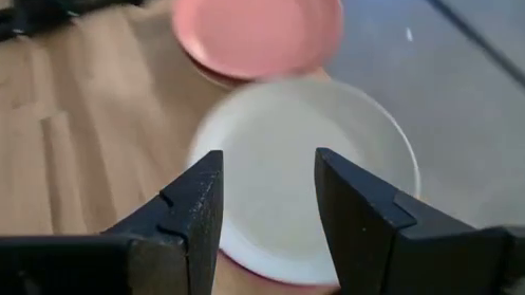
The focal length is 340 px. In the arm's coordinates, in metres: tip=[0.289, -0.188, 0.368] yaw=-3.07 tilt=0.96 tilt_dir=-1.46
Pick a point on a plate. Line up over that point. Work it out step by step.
Plate: pixel (286, 116)
Where the gripper would land: (264, 265)
Gap right in the picture ≈ 0.029 m
Gap up in the picture ≈ 0.145 m
Picture right, in the arm's axes = (cos(yaw), sin(yaw)) = (cos(-3.07), sin(-3.07)) = (-0.997, -0.072)
Picture up, in the arm's axes = (-sin(yaw), cos(yaw)) = (0.072, -0.997)
Move = gap right × picture right + gap up × picture up = 0.029 × (-0.997, -0.072) + 0.145 × (0.072, -0.997) = (-0.018, -0.147) m
Goal = tip + move = (0.289, -0.188) + (-0.018, -0.147) = (0.271, -0.335) m
Length of the move = √((-0.018)² + (-0.147)²) = 0.148 m
Lined up already (within 0.02 m)? 0.148 ≥ 0.02, so no
